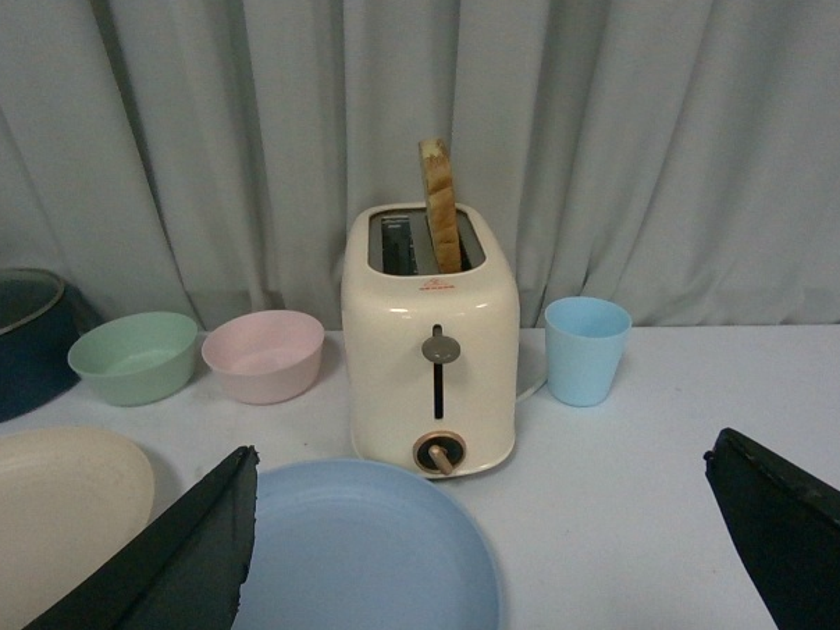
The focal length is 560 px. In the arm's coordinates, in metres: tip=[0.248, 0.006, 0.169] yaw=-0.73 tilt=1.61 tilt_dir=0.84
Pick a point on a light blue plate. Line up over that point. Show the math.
Light blue plate: at (360, 563)
Going straight down, the gripper lands: below the image
Gap right in the image: about -0.053 m
Gap up in the image: about 0.176 m
Image right, in the arm's axes = (cos(yaw), sin(yaw)) = (cos(-0.73), sin(-0.73)) = (0.745, -0.667)
Image up, in the arm's axes = (-sin(yaw), cos(yaw)) = (0.667, 0.745)
Move = gap right * image right + gap up * image up = -0.053 * (0.745, -0.667) + 0.176 * (0.667, 0.745) = (0.078, 0.166) m
Goal = tip + move = (0.248, 0.006) + (0.078, 0.166) = (0.326, 0.172) m
Distance to move = sqrt(0.078^2 + 0.166^2) = 0.183 m
Lined up before the move (within 0.02 m)? 0.183 >= 0.02, so no
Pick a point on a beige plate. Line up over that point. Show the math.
Beige plate: at (41, 520)
Going straight down, the gripper lands: below the image
Gap right in the image: about -0.296 m
Gap up in the image: about 0.213 m
Image right, in the arm's axes = (cos(yaw), sin(yaw)) = (cos(-0.73), sin(-0.73)) = (0.745, -0.667)
Image up, in the arm's axes = (-sin(yaw), cos(yaw)) = (0.667, 0.745)
Move = gap right * image right + gap up * image up = -0.296 * (0.745, -0.667) + 0.213 * (0.667, 0.745) = (-0.078, 0.356) m
Goal = tip + move = (0.248, 0.006) + (-0.078, 0.356) = (0.170, 0.362) m
Distance to move = sqrt((-0.078)^2 + 0.356^2) = 0.364 m
Lined up before the move (within 0.02 m)? 0.364 >= 0.02, so no
